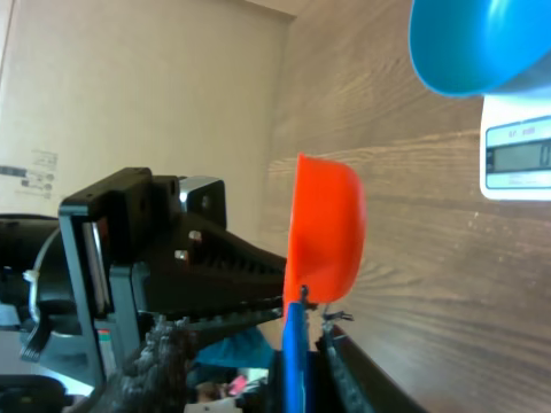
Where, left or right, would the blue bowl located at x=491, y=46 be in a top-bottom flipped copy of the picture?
Right.
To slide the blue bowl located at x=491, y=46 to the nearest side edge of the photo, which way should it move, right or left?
Right.
